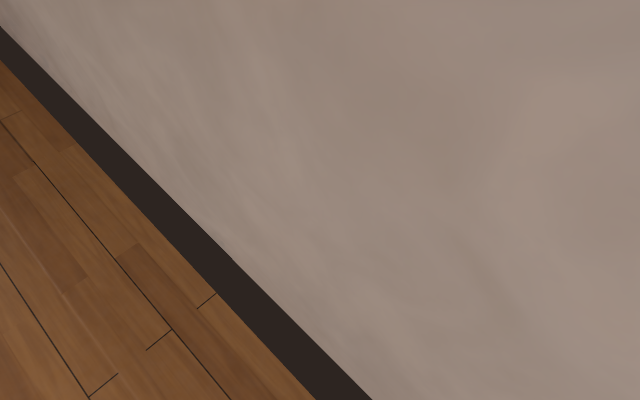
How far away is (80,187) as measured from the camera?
6.888 feet

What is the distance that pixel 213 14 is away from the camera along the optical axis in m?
0.828

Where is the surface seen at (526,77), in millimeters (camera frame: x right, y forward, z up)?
(219, 450, 130)

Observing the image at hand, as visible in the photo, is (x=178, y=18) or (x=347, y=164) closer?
(x=347, y=164)

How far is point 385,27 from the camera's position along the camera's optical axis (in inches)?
21.49

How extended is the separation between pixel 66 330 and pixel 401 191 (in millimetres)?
1589

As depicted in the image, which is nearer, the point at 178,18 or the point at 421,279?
the point at 421,279

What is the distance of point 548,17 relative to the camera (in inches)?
15.80

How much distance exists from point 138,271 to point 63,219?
1.592 ft

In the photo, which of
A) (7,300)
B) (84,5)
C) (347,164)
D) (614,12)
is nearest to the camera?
(614,12)

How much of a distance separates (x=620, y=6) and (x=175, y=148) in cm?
142.1

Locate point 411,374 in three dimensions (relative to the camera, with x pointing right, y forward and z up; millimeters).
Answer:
(251, 1164, -478)

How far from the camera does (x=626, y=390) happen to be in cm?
61.0

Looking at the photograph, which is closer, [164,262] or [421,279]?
[421,279]

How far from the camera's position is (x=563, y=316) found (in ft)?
2.019

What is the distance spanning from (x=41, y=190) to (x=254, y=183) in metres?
1.480

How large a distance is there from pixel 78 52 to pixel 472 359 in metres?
1.838

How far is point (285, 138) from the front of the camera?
2.976 feet

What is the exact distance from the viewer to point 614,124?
41.4 centimetres

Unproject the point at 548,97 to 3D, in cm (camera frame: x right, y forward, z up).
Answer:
(24.0, 44.6, 10.8)

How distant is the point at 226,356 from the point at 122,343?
1.356 ft

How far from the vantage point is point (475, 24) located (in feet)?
1.499

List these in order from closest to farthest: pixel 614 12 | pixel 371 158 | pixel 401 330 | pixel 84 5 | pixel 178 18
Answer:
1. pixel 614 12
2. pixel 371 158
3. pixel 178 18
4. pixel 401 330
5. pixel 84 5
